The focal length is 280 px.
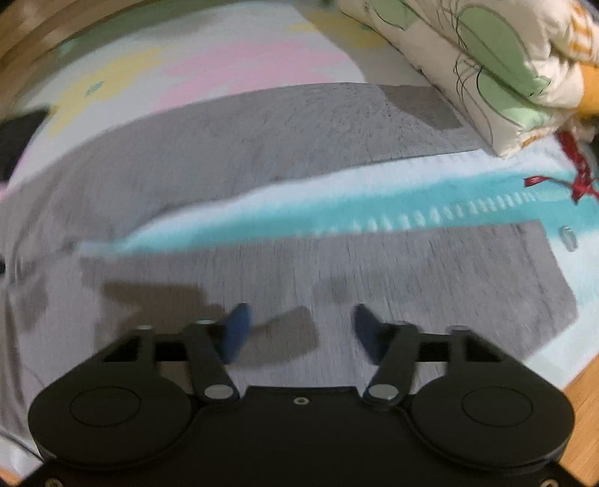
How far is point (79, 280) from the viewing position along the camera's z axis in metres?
0.20

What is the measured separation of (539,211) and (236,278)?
1.208 feet

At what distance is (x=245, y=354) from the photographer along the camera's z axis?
0.18 metres

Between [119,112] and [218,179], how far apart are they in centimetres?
25.3

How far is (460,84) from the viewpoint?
0.950ft

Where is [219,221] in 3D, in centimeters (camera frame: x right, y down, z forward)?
(-7.6, -2.8, 23.1)

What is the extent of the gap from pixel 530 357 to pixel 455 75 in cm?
36.8

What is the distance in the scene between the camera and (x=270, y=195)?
9.65 inches

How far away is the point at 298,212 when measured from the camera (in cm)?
23.8

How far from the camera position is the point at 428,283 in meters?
0.21

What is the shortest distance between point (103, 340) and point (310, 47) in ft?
1.70

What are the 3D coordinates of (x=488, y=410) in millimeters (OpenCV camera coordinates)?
(40, 35, 44)

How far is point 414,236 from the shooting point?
0.23 metres

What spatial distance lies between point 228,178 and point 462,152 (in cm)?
27.9

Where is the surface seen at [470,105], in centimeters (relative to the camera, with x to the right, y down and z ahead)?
(22.8, -20.8, 29.3)

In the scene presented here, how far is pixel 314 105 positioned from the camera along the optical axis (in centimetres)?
31.0

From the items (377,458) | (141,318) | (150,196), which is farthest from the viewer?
(150,196)

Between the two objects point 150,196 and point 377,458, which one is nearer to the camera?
point 377,458

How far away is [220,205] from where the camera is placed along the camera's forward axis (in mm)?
239

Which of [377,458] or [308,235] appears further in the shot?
[308,235]

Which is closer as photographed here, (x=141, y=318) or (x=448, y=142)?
(x=141, y=318)

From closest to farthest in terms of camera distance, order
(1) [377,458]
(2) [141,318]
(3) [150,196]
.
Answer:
(1) [377,458] → (2) [141,318] → (3) [150,196]

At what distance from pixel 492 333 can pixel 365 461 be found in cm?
21.6
